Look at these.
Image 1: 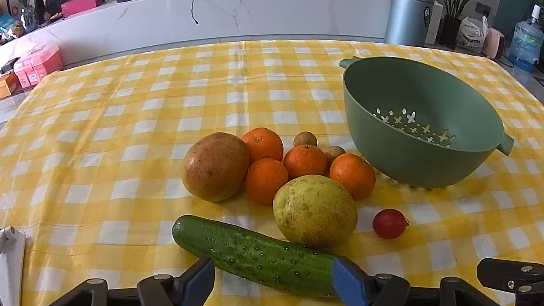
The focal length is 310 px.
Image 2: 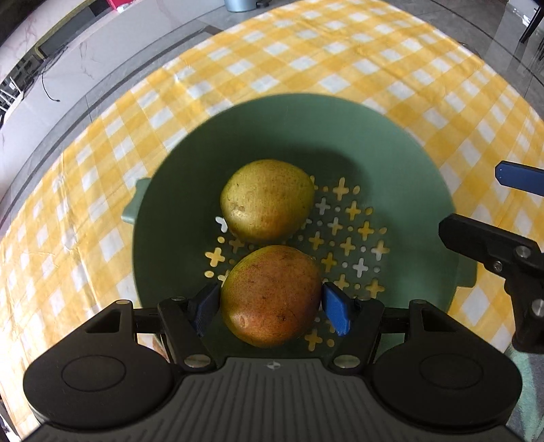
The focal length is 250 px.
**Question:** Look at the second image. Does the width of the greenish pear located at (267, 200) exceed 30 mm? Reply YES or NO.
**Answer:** YES

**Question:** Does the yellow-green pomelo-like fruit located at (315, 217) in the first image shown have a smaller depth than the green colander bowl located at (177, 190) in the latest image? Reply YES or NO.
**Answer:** NO

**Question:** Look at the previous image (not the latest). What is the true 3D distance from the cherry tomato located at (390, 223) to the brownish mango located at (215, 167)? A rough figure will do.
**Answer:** 163 mm

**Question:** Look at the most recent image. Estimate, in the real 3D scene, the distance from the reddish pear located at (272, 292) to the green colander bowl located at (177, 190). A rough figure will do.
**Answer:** 97 mm

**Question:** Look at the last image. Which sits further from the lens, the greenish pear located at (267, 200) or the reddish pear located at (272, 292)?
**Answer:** The greenish pear

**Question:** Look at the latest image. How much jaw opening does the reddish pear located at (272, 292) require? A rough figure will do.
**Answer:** 52 mm

